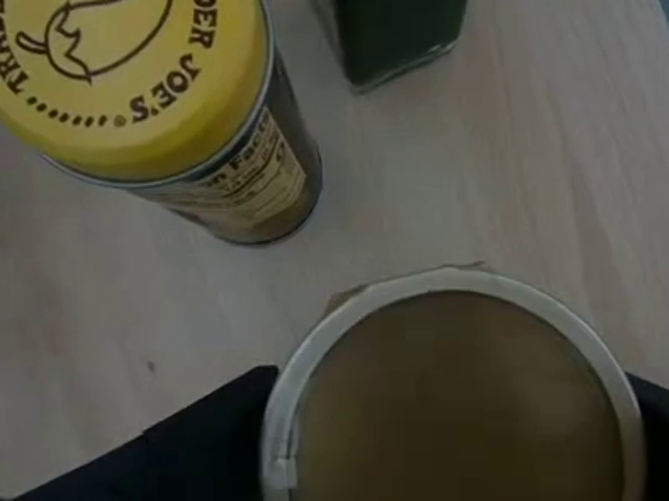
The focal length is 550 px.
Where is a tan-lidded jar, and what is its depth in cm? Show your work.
Pixel: (449, 435)
Edges: (262, 432), (644, 432)
Size in the image = 644 - 262 = 382 px
True size ≈ 5.7 cm
Depth = focal length * true size / size in the image = 550 * 5.7 / 382 = 8.2 cm
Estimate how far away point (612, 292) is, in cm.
19.4
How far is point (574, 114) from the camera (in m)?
0.196
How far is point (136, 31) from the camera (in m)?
0.088
